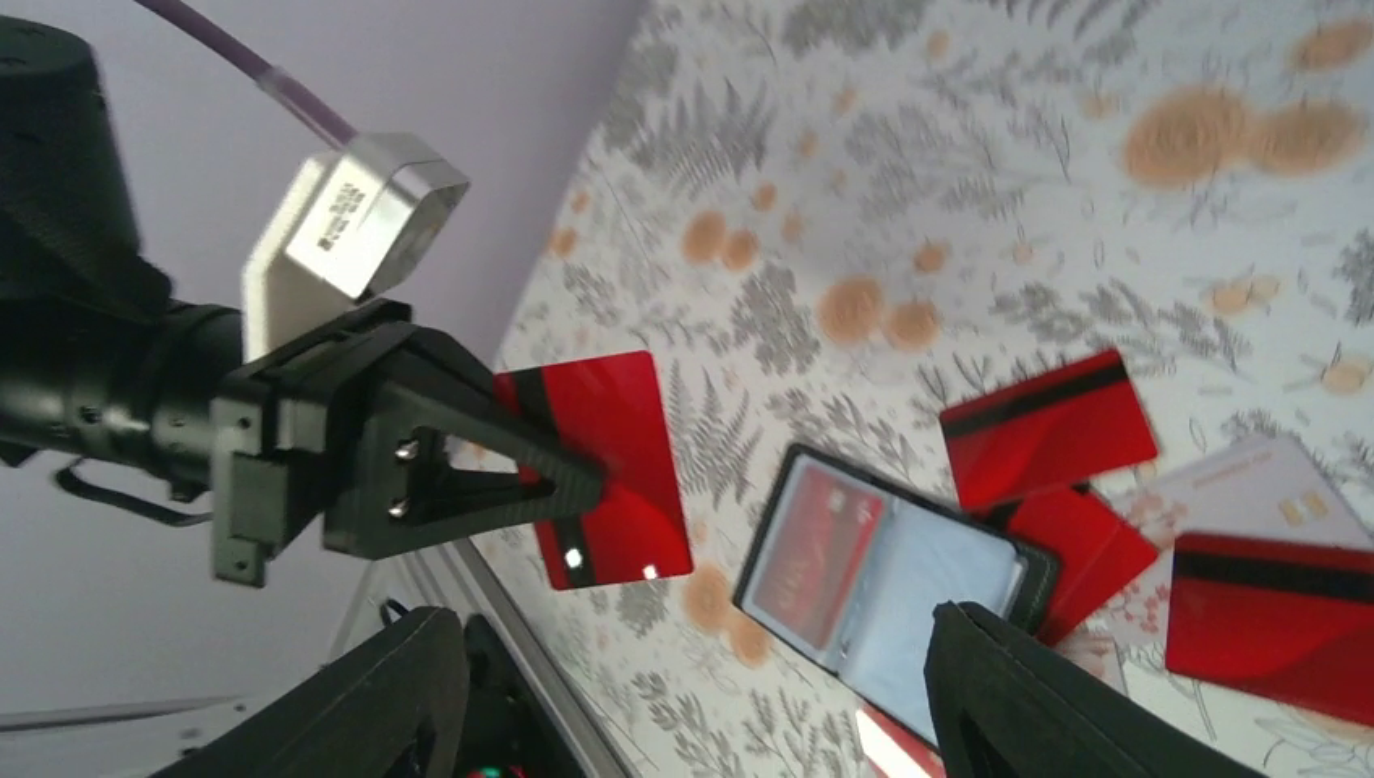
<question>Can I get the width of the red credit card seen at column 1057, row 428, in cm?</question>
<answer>5.1 centimeters wide.</answer>
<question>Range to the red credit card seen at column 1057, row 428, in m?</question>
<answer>I'd estimate 0.313 meters.</answer>
